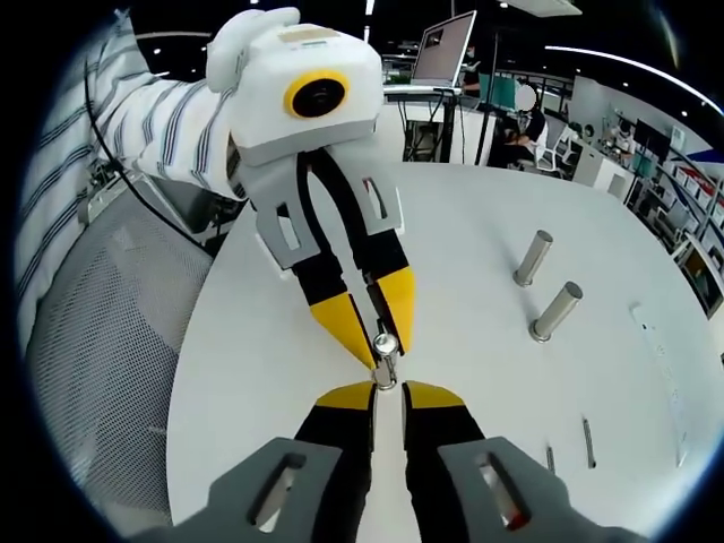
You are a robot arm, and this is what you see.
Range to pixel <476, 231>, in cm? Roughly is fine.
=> 30 centimeters from the camera.
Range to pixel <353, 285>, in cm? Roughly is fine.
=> 24 centimeters from the camera.
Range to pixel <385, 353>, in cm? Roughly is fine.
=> 12 centimeters from the camera.
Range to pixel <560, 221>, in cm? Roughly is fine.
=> 34 centimeters from the camera.
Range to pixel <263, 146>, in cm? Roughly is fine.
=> 9 centimeters from the camera.
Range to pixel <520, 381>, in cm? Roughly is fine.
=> 16 centimeters from the camera.
